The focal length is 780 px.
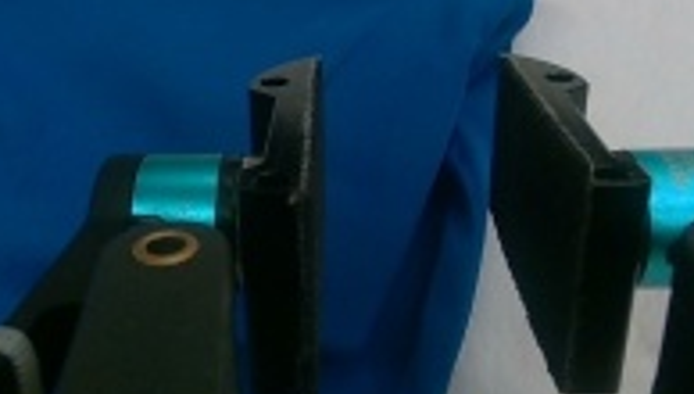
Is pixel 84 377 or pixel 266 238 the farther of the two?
pixel 266 238

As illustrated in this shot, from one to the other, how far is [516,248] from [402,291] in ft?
0.15

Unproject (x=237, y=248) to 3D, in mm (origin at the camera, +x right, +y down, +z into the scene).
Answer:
(-11, 5, 82)

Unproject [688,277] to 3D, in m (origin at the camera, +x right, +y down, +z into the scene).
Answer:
(0.031, 0.007, 0.072)

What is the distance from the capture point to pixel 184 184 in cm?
8.5

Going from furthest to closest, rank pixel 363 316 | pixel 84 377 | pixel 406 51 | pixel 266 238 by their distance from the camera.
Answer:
pixel 406 51 → pixel 363 316 → pixel 266 238 → pixel 84 377

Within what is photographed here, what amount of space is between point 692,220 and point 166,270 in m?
0.05

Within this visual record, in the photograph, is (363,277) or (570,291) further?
(363,277)

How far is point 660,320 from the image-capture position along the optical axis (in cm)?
13.6

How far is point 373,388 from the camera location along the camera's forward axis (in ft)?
0.46

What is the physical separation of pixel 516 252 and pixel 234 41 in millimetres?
104

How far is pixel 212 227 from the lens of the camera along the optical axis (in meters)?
0.08

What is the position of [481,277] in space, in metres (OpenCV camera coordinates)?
(0.025, 0.015, 0.150)

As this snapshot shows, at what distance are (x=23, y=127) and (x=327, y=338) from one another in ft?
0.29

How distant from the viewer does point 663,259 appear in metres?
0.08

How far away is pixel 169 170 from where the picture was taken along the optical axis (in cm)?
8.6

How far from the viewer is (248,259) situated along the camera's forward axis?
0.08m

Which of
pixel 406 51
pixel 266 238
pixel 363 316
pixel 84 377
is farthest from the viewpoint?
pixel 406 51

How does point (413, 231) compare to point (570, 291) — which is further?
point (413, 231)

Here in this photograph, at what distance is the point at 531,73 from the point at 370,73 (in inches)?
2.67

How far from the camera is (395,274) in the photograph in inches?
5.71

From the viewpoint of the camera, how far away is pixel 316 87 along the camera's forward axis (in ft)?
0.33
